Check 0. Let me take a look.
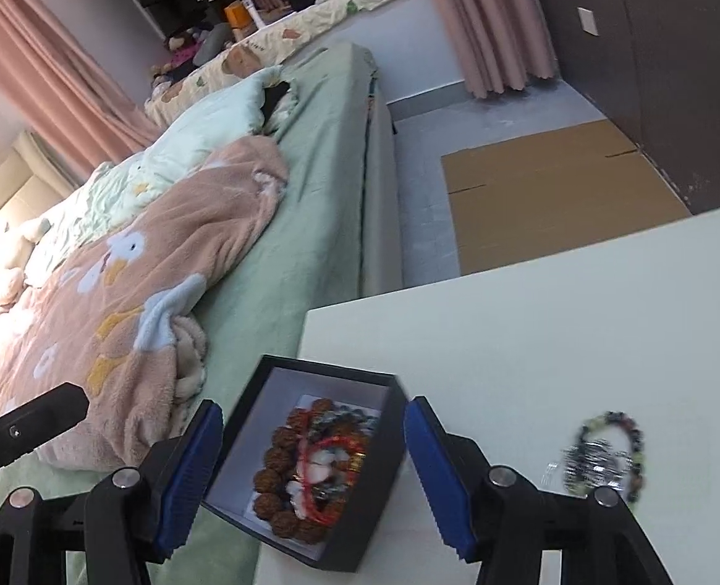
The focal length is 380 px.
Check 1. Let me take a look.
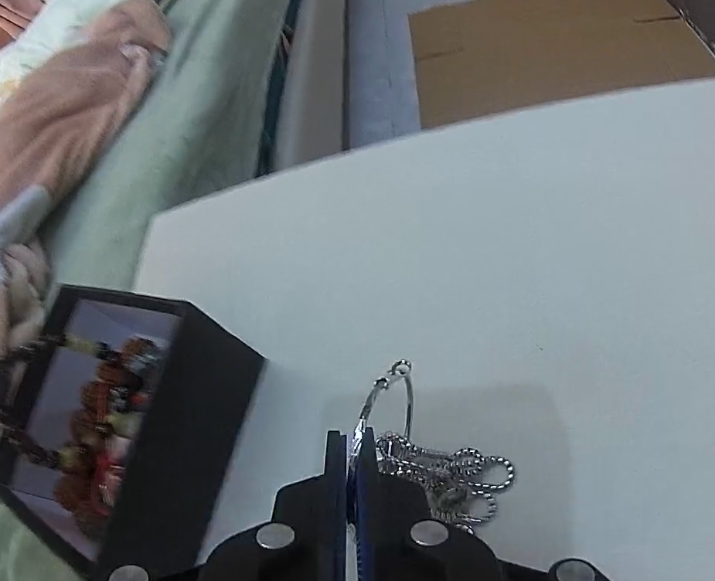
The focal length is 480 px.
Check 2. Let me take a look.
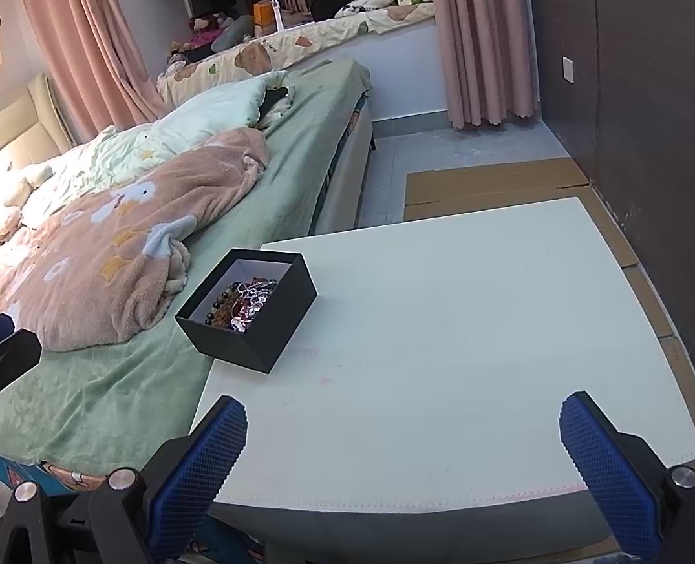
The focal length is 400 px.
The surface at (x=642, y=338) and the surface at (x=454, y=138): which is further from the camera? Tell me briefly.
The surface at (x=454, y=138), I'd say.
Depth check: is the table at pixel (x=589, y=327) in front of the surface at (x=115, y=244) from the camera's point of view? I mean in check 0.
yes
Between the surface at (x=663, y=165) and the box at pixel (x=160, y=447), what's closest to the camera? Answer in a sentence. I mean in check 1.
It looks like the box at pixel (x=160, y=447) is nearer.
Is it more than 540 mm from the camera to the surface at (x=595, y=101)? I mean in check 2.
yes
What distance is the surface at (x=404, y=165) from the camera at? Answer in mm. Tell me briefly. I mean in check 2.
Roughly 1650 mm from the viewpoint.
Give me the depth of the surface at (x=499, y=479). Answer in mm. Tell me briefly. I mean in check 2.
About 245 mm from the camera.
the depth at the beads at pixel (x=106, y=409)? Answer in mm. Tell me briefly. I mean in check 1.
Approximately 202 mm.
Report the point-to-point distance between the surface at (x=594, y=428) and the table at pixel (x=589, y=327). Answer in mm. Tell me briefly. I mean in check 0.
approx 75 mm
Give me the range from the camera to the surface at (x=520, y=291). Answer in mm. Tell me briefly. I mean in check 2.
Around 373 mm.
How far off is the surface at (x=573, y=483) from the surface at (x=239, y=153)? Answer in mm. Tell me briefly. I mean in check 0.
Somewhere around 648 mm.
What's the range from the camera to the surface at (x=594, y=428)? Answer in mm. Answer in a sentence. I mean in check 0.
The camera is 193 mm from the surface at (x=594, y=428).
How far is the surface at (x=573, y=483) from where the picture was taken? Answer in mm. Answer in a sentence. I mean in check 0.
It's about 177 mm away.
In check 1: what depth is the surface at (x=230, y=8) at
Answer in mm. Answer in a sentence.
That's 526 mm.
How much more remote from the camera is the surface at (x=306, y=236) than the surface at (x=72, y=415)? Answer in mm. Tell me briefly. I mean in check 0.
by 361 mm
